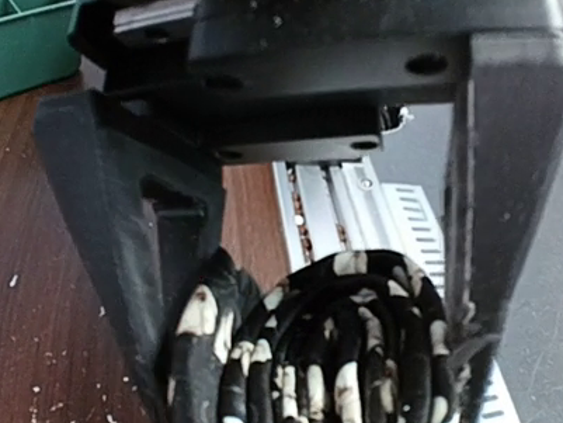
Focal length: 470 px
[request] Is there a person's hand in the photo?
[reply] No, none is visible.
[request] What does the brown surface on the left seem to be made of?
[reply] Wood, or something wood-like
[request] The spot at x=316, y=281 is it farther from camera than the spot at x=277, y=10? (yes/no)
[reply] Yes
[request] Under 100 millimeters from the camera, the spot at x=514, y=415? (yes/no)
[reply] No
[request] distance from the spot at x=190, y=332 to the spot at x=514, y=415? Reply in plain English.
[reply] The spot at x=190, y=332 and the spot at x=514, y=415 are 257 millimeters apart.
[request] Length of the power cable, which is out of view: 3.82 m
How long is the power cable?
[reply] The power cable is 3.82 m long.
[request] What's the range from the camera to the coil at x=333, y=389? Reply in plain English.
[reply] The range from the camera to the coil at x=333, y=389 is 86 millimeters.
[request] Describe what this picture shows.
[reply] A black gripper is around a rolled-up black and white item, with a metal rail, a dark brown surface and a green container behind it.
